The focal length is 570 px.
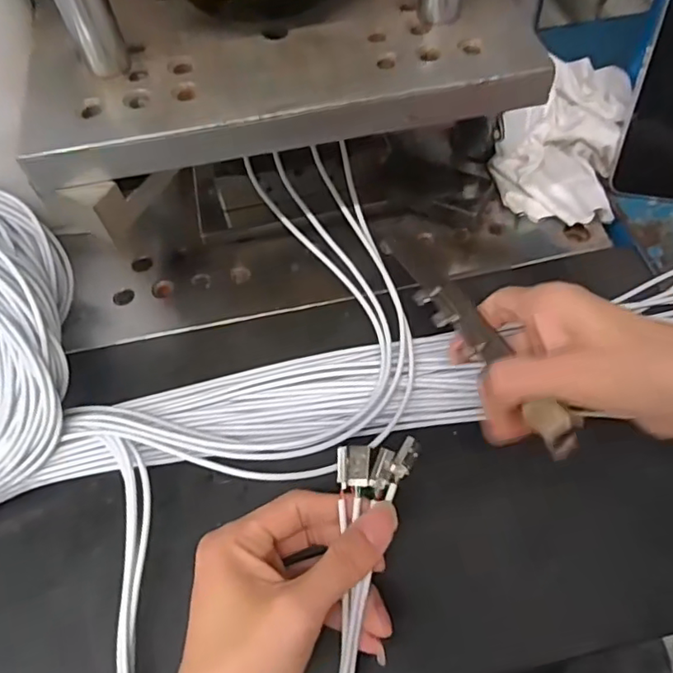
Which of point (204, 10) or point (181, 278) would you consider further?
point (181, 278)

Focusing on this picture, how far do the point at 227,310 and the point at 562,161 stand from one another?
29.9 cm

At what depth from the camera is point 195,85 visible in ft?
1.032

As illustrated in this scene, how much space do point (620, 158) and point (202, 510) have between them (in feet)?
1.361

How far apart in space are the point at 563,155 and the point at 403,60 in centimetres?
21.6

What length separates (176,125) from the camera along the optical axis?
0.303 metres

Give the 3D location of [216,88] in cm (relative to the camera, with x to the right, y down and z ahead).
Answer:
(-6.4, -13.5, 31.5)

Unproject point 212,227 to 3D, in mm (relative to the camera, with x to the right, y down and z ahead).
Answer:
(-100, -89, 470)

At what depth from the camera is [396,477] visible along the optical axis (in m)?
0.303

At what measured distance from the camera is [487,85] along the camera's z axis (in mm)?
301

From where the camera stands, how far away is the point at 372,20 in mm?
336

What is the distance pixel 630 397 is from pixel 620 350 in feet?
0.074

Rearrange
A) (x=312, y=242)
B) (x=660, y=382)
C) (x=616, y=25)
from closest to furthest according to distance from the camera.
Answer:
(x=660, y=382) → (x=312, y=242) → (x=616, y=25)

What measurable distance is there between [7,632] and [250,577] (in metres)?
0.166

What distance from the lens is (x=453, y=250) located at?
455mm

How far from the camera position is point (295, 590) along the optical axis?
25.6 centimetres

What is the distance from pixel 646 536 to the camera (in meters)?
0.351

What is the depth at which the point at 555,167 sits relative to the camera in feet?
1.546

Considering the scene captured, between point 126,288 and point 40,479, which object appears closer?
point 40,479

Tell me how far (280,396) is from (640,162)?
0.341m

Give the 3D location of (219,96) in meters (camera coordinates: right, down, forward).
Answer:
(-0.062, -0.129, 0.312)

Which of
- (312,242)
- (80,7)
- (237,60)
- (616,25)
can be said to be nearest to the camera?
(80,7)

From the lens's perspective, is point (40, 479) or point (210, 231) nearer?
point (40, 479)
